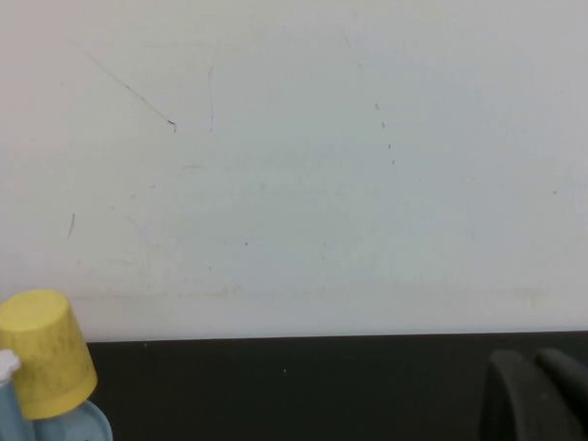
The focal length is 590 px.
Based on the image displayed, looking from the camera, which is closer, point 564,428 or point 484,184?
point 564,428

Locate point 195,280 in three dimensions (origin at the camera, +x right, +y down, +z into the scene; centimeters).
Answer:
(-9.3, 5.7, 55.6)

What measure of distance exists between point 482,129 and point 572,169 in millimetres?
92

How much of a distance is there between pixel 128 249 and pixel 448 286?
304 mm

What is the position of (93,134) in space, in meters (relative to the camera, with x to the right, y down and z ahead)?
(-0.164, -0.071, 0.485)

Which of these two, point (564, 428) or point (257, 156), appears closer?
point (564, 428)

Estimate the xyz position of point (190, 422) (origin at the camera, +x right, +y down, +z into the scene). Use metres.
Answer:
(-0.085, 0.167, 0.486)

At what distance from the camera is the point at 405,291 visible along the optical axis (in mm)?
574

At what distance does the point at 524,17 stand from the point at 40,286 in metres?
0.475

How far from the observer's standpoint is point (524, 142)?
50.4 centimetres

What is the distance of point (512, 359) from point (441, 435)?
415 millimetres

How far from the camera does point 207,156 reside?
0.498 m

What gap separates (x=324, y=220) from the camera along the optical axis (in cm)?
53.2

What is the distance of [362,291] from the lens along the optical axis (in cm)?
57.1

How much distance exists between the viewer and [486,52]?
46.6 centimetres

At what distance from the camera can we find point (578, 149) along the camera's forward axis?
50.9 centimetres

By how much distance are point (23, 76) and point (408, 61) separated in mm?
299

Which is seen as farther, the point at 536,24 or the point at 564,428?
the point at 536,24

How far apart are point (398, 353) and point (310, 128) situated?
239 millimetres

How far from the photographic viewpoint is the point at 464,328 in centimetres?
59.8

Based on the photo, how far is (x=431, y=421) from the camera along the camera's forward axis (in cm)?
49.8
